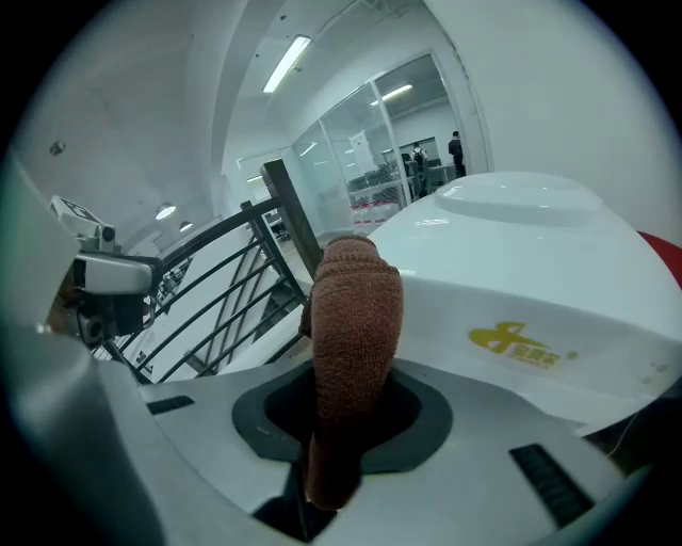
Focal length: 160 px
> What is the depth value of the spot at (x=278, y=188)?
Approximately 1.05m.
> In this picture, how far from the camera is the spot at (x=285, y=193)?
I'd say 1.09m.
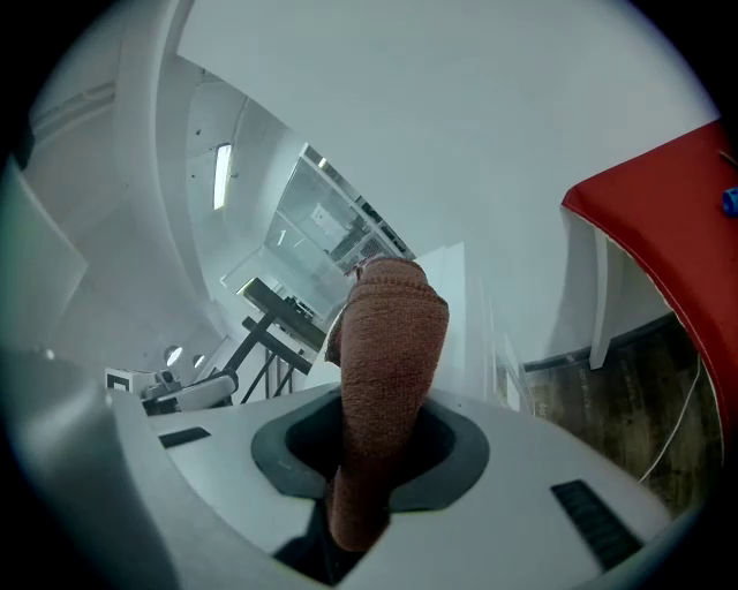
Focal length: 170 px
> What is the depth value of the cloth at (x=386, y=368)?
Approximately 0.07m.
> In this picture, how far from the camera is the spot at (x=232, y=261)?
I'd say 3.12m.
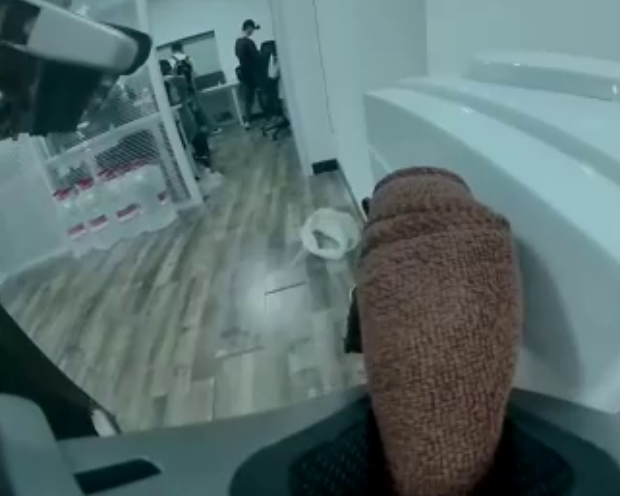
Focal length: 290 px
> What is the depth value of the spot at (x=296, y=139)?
Approximately 2.40m.
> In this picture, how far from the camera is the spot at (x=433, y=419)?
I'd say 0.06m.
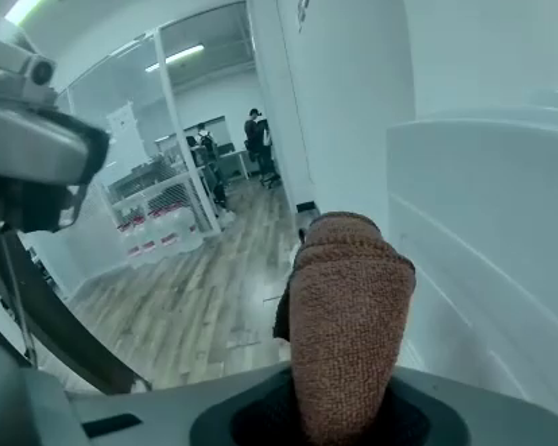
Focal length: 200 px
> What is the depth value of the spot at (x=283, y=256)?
Approximately 1.63m.
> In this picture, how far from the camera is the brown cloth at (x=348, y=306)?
I'd say 0.06m.
